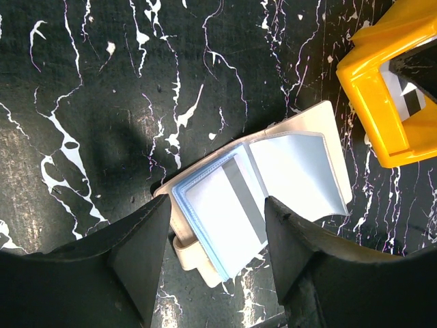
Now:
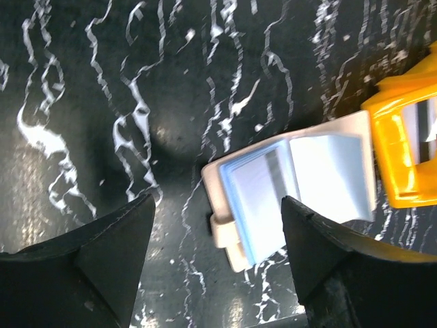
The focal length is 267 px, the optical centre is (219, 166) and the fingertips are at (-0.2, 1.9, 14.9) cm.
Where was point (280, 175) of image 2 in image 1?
[243, 183]
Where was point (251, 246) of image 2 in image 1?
[221, 261]
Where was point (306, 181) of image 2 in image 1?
[273, 183]
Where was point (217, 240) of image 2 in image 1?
[183, 263]
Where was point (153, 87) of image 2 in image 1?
[78, 116]
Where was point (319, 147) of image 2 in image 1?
[281, 149]
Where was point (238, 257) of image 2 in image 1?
[211, 274]
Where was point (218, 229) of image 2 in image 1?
[182, 252]
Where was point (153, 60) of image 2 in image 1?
[72, 85]
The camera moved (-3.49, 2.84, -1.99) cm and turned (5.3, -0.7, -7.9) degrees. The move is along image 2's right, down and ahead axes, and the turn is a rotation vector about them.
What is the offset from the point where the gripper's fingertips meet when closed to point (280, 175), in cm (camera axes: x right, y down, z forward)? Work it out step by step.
Match in image 1: (243, 183)
Lens distortion: small
Corrected for the turn = (243, 183) rotated by (-5.3, 0.7, 7.9) degrees = (242, 211)
Shift in x = 242 − 280 = -38 px
Pixels from centre = 242 − 219 = 23 px
Depth = (focal length × move right − pixels from centre × move ahead) / shift = (267 × (-3.49) − 23 × (-1.99)) / (-38) = (-931.83 − (-45.77)) / (-38) = -886.06 / (-38) = 23.3 cm
Right of the camera = (x − centre x) × depth / focal length = (280 − 219) × 23.3 / 267 = 5.3 cm
Down from the camera = (y − centre y) × depth / focal length = (175 − 166) × 23.3 / 267 = 0.8 cm
From the fingertips = (right, down, depth) − fingertips = (5.3, 0.8, 23.3) − (-0.2, 1.9, 14.9) = (5.5, -1.1, 8.4) cm
Between the fingers? no
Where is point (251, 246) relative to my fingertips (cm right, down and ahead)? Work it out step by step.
Match in image 1: (221, 261)
Lens distortion: small
Corrected for the turn = (221, 261) rotated by (-5.3, 0.7, 7.9) degrees = (209, 289)
Shift in y = 289 − 246 = 43 px
Pixels from centre = 289 − 166 = 123 px
Depth = (focal length × move down − pixels from centre × move ahead) / shift = (267 × 2.84 − 123 × (-1.99)) / 43 = (758.28 − (-244.77)) / 43 = 1003.05 / 43 = 23.3 cm
Right of the camera = (x − centre x) × depth / focal length = (251 − 219) × 23.3 / 267 = 2.8 cm
Down from the camera = (y − centre y) × depth / focal length = (246 − 166) × 23.3 / 267 = 7.0 cm
From the fingertips = (right, down, depth) − fingertips = (2.8, 7.0, 23.3) − (-0.2, 1.9, 14.9) = (3.0, 5.1, 8.4) cm
Between the fingers? no
